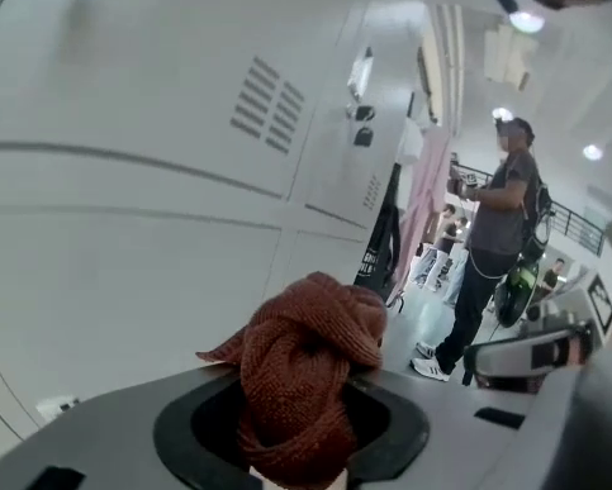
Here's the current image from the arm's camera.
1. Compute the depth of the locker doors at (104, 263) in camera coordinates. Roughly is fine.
about 10 cm
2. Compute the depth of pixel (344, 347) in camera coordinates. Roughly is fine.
about 9 cm
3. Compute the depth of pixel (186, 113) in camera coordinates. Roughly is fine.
about 13 cm
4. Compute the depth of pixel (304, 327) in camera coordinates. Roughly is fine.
about 9 cm
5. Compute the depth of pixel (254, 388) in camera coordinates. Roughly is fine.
about 7 cm
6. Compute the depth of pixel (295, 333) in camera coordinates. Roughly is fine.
about 9 cm
